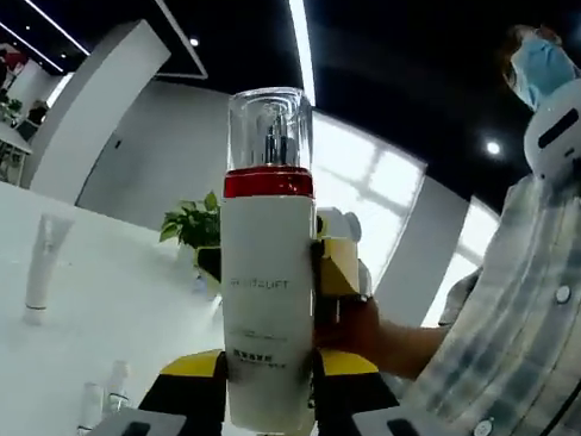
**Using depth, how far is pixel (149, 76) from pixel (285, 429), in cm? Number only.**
324.2

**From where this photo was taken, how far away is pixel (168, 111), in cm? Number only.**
296.4

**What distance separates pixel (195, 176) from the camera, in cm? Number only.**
270.7

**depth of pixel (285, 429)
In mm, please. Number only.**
91

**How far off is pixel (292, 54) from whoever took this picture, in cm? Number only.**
226.4

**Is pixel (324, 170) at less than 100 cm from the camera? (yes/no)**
No

